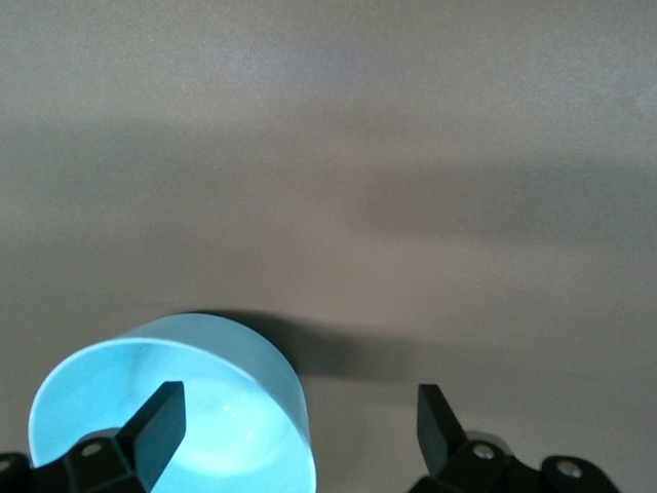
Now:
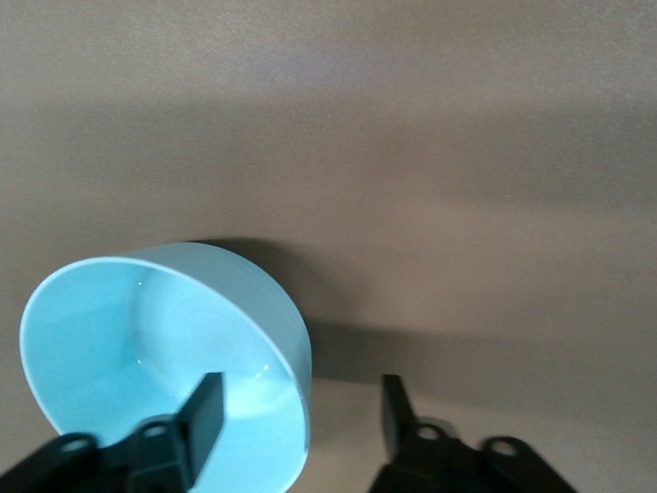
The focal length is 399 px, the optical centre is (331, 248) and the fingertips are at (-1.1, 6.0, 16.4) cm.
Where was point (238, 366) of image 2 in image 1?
[236, 423]
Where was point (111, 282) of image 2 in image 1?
[109, 365]
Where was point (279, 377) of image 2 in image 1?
[276, 427]
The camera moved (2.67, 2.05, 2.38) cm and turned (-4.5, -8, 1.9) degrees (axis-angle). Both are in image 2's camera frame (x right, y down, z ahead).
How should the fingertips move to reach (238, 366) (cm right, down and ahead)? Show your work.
In image 1: (236, 423)
Lens distortion: small
With the camera's turn undone = (236, 423) rotated by (4.5, 8, -1.9) degrees = (300, 385)
Shift in x = 300 - 238 = 62 px
Pixels from centre = 300 - 331 = -31 px
Depth = (focal length * move right - pixels from centre * move ahead) / shift = (399 * 2.67 - (-31) * 2.38) / 62 = (1065.33 - (-73.78)) / 62 = 1139.11 / 62 = 18.4 cm
Right of the camera = (x - centre x) * depth / focal length = (238 - 331) * 18.4 / 399 = -4.3 cm
Down from the camera = (y - centre y) * depth / focal length = (366 - 248) * 18.4 / 399 = 5.4 cm
Offset = (right, down, depth) - fingertips = (-4.3, 5.4, 18.4) - (-1.1, 6.0, 16.4) = (-3.2, -0.6, 2.0) cm
Between the fingers? no
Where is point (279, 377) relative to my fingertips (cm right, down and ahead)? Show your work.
In image 1: (276, 427)
Lens distortion: small
With the camera's turn undone = (276, 427) rotated by (4.5, 8, -1.9) degrees = (338, 390)
Shift in x = 338 - 279 = 59 px
Pixels from centre = 338 - 331 = 7 px
Depth = (focal length * move right - pixels from centre * move ahead) / shift = (399 * 2.67 - 7 * 2.38) / 59 = (1065.33 - 16.66) / 59 = 1048.67 / 59 = 17.8 cm
Right of the camera = (x - centre x) * depth / focal length = (279 - 331) * 17.8 / 399 = -2.3 cm
Down from the camera = (y - centre y) * depth / focal length = (377 - 248) * 17.8 / 399 = 5.8 cm
Offset = (right, down, depth) - fingertips = (-2.3, 5.8, 17.8) - (-1.1, 6.0, 16.4) = (-1.2, -0.2, 1.4) cm
Between the fingers? maybe
